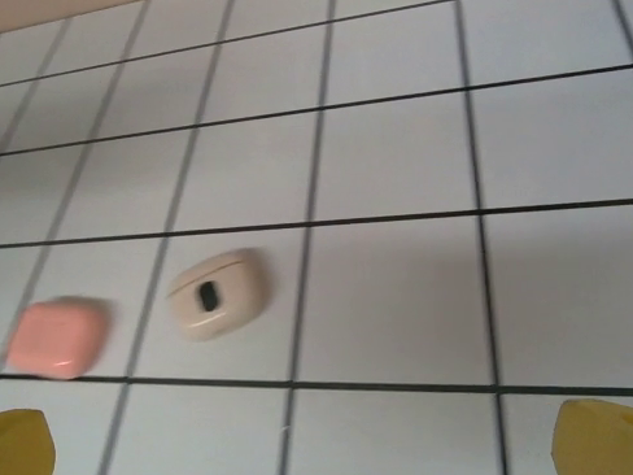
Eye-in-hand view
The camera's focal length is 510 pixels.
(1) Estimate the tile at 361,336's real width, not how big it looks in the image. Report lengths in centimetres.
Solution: roughly 9.4cm
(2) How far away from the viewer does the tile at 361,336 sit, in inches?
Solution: roughly 10.6in
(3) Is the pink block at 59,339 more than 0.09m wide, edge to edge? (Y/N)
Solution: N
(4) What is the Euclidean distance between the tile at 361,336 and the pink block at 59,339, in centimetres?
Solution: roughly 17.8cm
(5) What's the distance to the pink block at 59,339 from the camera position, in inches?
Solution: roughly 11.9in
